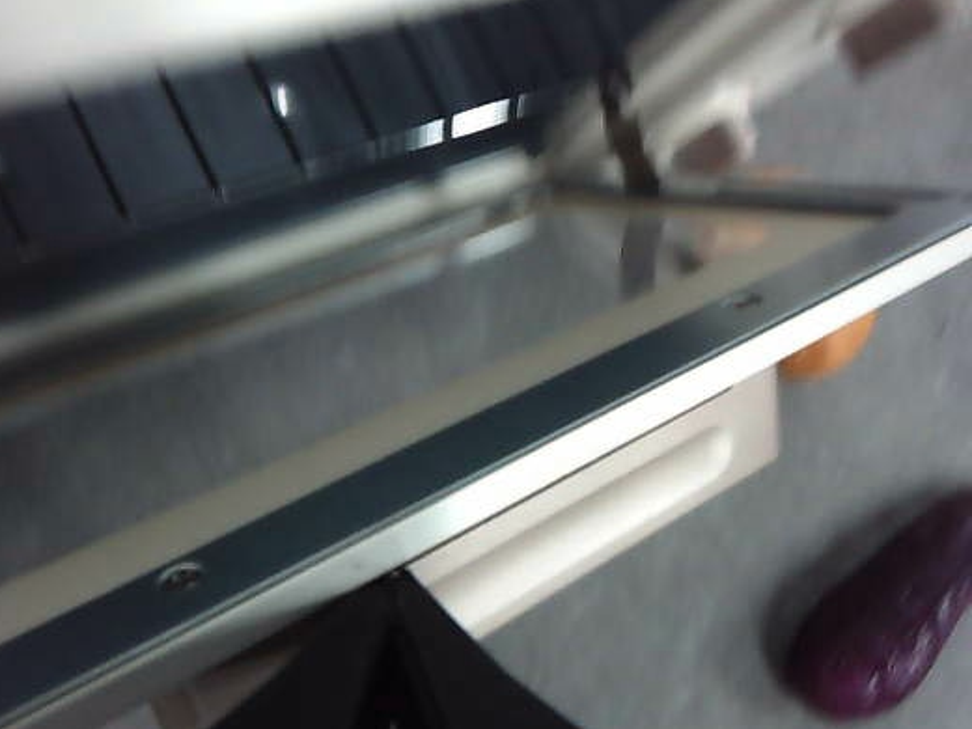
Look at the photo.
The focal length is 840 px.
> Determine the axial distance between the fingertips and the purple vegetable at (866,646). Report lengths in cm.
Approximately 18.2 cm.
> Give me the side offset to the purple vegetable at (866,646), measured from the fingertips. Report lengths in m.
Looks like 0.189 m right.
